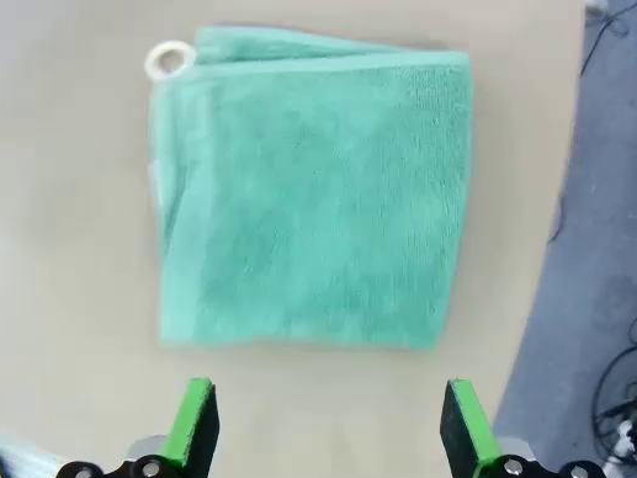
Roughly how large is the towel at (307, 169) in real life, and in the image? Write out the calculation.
Physical size ~ 18.4 cm
Edge pixels: (304, 341), (310, 34)
Size in pixels = sqrt((310 - 304)**2 + (341 - 34)**2) = 307 px
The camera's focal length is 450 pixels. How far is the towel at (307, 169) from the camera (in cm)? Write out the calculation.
Distance = focal length * physical size / size in pixels = 450 * 18.4 / 307 = 27.0 cm
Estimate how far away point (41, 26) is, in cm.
24.2
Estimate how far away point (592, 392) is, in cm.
126.9
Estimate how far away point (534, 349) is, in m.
1.236
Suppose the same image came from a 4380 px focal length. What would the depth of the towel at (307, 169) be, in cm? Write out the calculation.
Distance = focal length * physical size / size in pixels = 4380 * 18.4 / 307 = 262.5 cm
